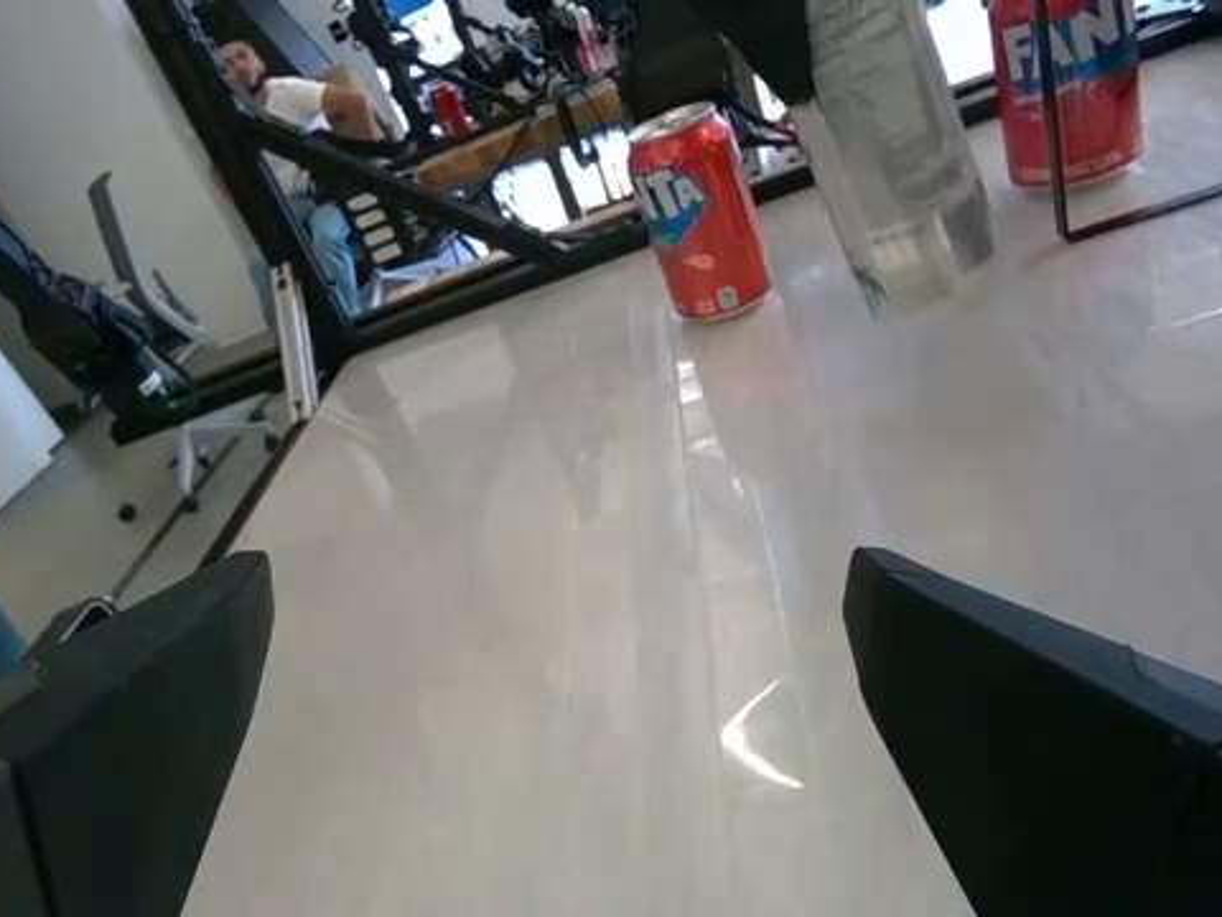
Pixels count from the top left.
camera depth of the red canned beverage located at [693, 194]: 502 mm
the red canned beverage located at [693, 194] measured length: 133 mm
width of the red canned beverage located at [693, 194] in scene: 63 mm
